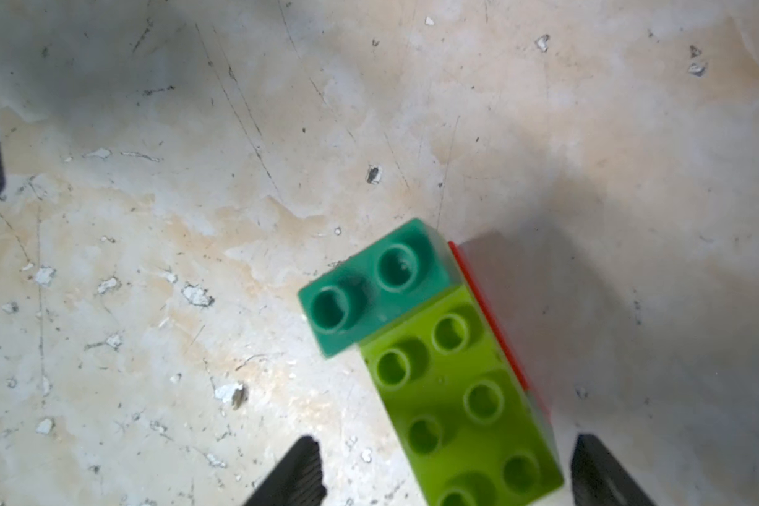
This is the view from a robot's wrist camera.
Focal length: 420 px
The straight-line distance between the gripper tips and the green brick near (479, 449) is 1 cm.
